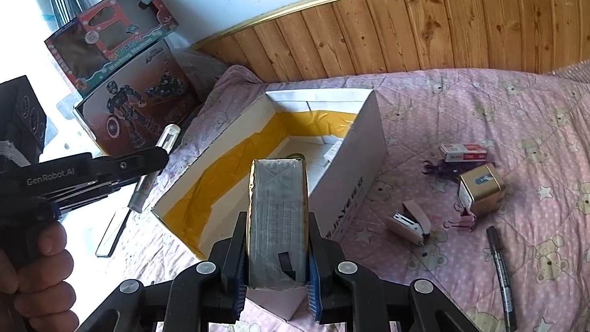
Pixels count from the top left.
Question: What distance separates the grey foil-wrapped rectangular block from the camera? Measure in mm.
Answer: 97mm or so.

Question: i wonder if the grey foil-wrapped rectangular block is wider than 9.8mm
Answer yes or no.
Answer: yes

